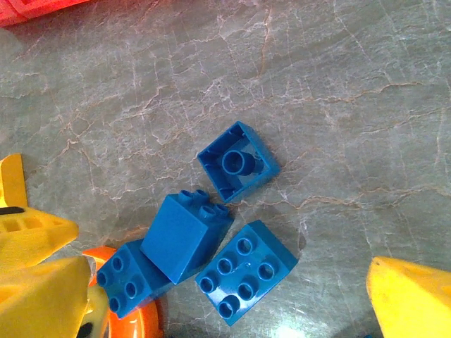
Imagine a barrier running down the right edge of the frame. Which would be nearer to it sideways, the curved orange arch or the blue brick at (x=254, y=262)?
the blue brick
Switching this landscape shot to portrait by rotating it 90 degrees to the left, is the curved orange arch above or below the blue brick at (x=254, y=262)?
below
